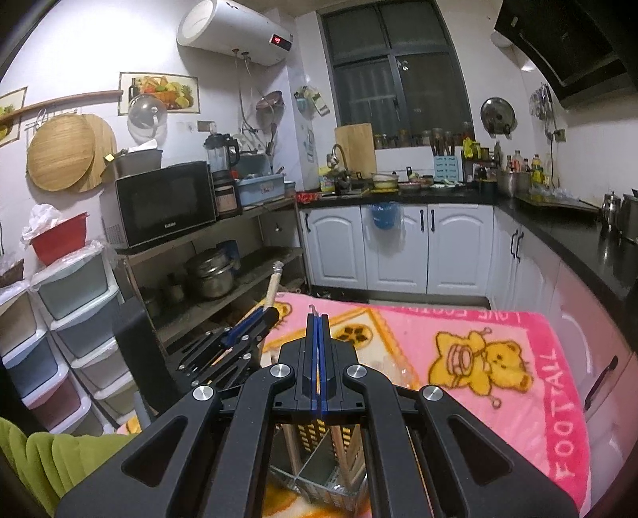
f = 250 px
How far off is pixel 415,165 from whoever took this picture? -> The camera is 1.69 metres from pixel 415,165.
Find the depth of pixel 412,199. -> Maybe 1.31 metres.
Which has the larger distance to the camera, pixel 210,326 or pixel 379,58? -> Pixel 379,58 is the farther one.
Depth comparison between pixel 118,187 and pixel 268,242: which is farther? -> pixel 268,242
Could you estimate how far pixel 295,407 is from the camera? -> Roughly 0.07 metres.
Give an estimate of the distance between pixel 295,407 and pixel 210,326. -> ~1.22 metres
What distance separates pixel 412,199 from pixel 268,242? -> approx 1.11 metres
